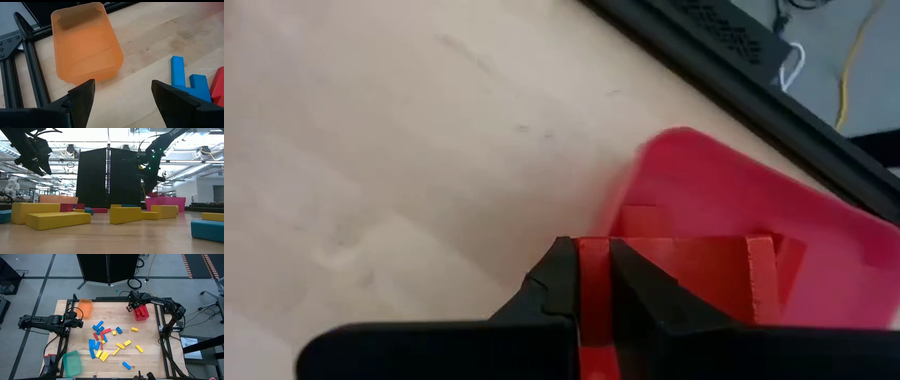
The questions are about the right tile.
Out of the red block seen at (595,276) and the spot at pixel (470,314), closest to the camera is the red block seen at (595,276).
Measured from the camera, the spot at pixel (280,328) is 189 mm away.
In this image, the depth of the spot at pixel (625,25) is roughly 198 mm.
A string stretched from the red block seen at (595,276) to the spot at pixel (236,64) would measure 229 mm.
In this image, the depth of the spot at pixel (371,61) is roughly 190 mm.
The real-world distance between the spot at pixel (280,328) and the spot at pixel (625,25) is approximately 260 mm.
